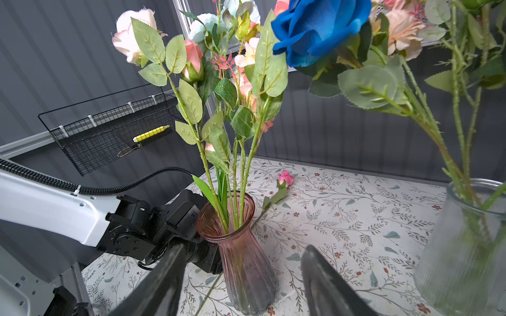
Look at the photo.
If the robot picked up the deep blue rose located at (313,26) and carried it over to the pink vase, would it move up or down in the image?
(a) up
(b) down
(b)
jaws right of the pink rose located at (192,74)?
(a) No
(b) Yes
(b)
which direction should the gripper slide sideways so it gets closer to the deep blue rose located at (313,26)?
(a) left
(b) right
(b)
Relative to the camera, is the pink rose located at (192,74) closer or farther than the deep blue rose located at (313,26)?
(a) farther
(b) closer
(a)
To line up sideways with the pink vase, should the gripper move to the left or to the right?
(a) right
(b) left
(a)
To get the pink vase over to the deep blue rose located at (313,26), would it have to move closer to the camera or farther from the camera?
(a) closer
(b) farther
(a)
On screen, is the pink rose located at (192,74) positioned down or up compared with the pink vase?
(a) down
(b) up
(b)
